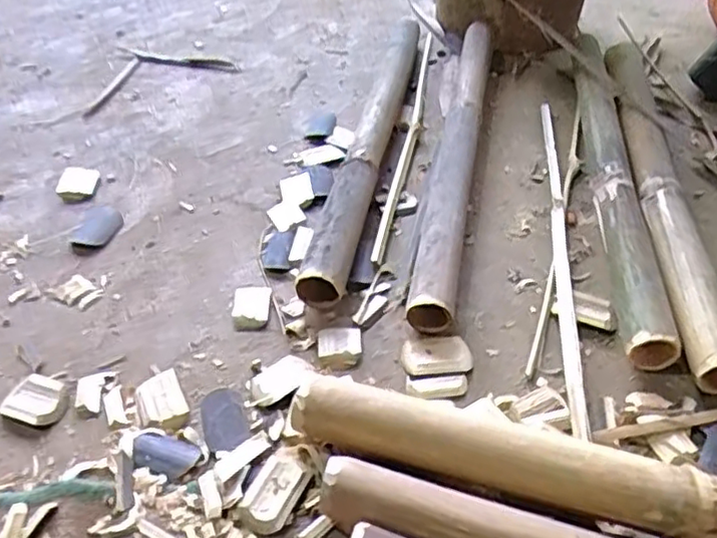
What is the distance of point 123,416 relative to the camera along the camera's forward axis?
61.4cm

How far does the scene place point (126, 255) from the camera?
773 mm

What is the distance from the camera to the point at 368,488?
0.50m

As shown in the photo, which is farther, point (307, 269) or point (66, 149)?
point (66, 149)

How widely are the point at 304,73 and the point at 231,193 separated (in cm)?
30.7

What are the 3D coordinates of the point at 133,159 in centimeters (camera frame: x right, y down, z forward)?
(-30.6, -14.9, 89.8)

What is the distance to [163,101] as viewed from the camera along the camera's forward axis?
1.00 metres

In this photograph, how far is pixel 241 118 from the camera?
37.87 inches

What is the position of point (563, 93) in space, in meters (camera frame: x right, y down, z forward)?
(0.313, -0.268, 1.010)

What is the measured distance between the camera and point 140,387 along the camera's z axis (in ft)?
2.08

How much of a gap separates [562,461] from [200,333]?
0.38m

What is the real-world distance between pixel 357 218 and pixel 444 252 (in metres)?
0.12

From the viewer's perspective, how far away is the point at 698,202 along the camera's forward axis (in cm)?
82.8

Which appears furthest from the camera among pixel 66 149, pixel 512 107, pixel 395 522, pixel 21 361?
pixel 512 107

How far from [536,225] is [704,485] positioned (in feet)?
1.26

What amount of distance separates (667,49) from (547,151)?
1.327 ft

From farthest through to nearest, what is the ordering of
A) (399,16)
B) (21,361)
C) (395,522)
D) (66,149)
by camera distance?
1. (399,16)
2. (66,149)
3. (21,361)
4. (395,522)

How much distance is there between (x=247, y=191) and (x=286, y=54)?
35.1cm

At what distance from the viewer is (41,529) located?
51.9 cm

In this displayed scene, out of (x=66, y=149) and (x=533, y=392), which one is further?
(x=66, y=149)

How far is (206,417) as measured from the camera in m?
0.61

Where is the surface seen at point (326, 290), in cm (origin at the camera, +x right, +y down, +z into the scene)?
(-3.3, 2.2, 68.7)

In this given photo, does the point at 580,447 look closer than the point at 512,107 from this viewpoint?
Yes
